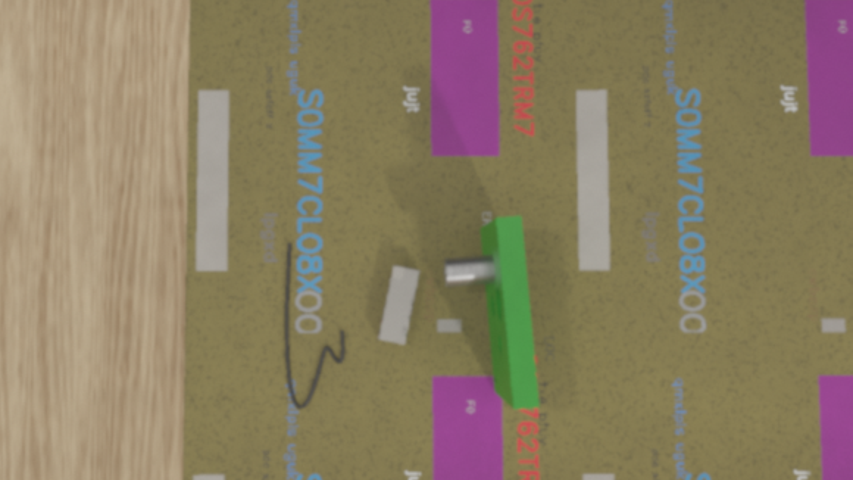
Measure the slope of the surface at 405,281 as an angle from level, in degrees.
0 deg
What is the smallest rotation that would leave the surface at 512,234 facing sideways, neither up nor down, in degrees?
90 deg
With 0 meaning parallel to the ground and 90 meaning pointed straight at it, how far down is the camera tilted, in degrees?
85 deg
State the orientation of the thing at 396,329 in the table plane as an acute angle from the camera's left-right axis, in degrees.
78 deg
